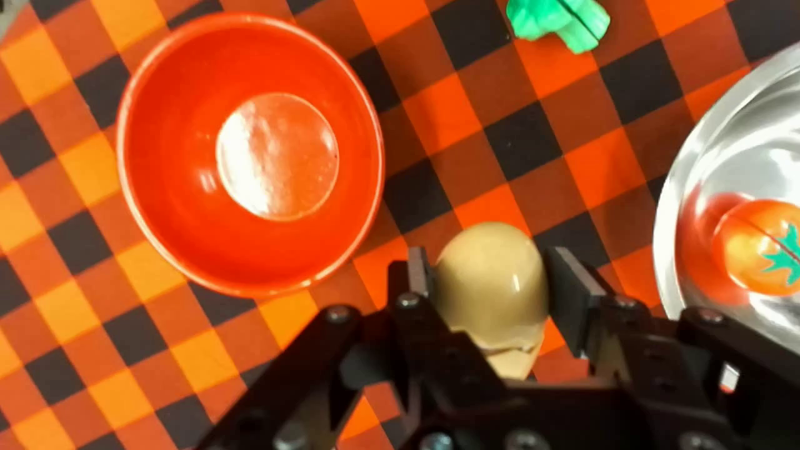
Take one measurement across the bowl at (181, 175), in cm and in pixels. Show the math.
True size ≈ 16.3 cm
Edge pixels: (117, 159), (384, 150)
Size in pixels = √((384 - 117)² + (159 - 150)²) = 267 px
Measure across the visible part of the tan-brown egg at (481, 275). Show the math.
True size ≈ 4.6 cm
Edge pixels: (447, 243), (543, 334)
Size in pixels = √((543 - 447)² + (334 - 243)²) = 132 px
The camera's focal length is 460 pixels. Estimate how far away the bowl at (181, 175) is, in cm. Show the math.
Depth = focal length × true size / size in pixels = 460 × 16.3 / 267 = 28.1 cm
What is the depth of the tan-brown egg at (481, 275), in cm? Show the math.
Depth = focal length × true size / size in pixels = 460 × 4.6 / 132 = 16.0 cm
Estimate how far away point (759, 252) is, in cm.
23.8
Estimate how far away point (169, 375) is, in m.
0.363
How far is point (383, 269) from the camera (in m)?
0.330
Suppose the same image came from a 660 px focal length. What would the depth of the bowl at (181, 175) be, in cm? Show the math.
Depth = focal length × true size / size in pixels = 660 × 16.3 / 267 = 40.3 cm
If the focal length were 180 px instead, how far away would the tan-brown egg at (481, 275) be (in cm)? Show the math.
Depth = focal length × true size / size in pixels = 180 × 4.6 / 132 = 6.3 cm
